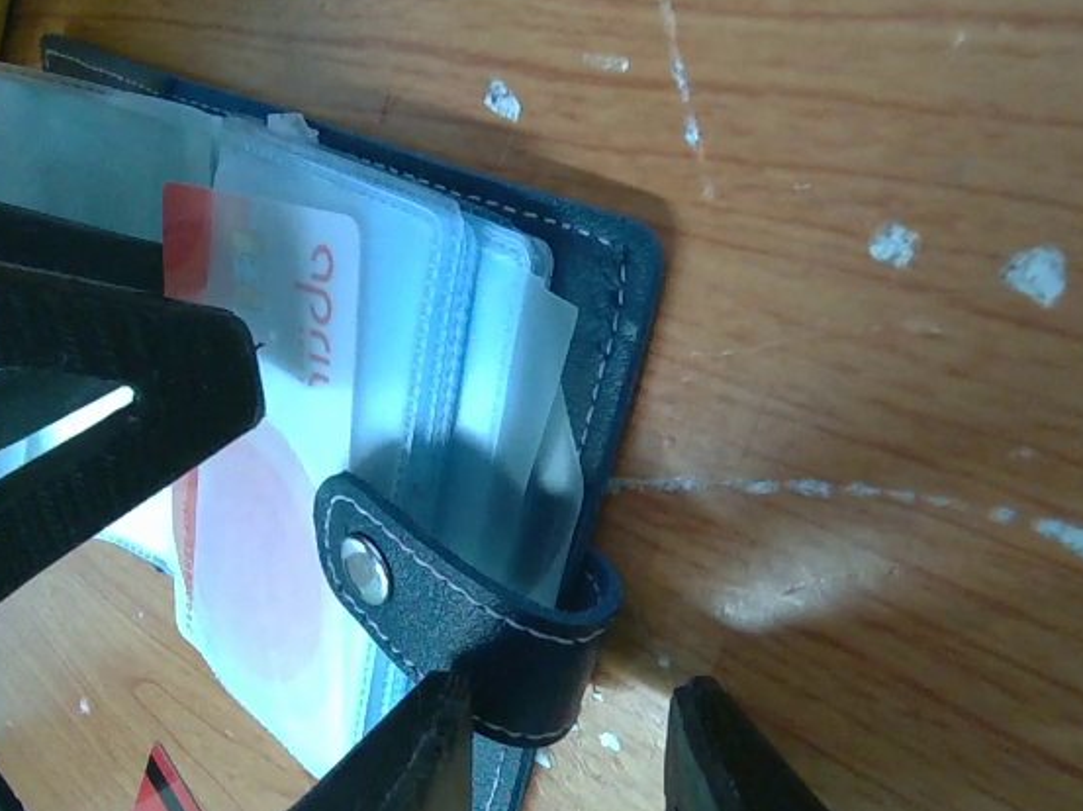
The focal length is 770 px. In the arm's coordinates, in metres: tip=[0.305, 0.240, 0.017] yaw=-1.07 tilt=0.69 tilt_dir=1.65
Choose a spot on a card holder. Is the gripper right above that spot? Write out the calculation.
Card holder: at (527, 655)
Going straight down, the gripper lands at: (581, 706)
Gap right in the image ≈ 0.000 m
Gap up in the image ≈ 0.011 m
Image right, in the arm's axes = (cos(yaw), sin(yaw)) = (cos(-1.07), sin(-1.07)) = (0.480, -0.877)
Image up, in the arm's axes = (-sin(yaw), cos(yaw)) = (0.877, 0.480)
Move = gap right * image right + gap up * image up = 0.000 * (0.480, -0.877) + 0.011 * (0.877, 0.480) = (0.010, 0.005) m
Target = tip + move = (0.305, 0.240) + (0.010, 0.005) = (0.315, 0.245) m
Distance to move = sqrt(0.010^2 + 0.005^2) = 0.011 m
Lined up (within 0.02 m)? 0.011 < 0.02, so yes
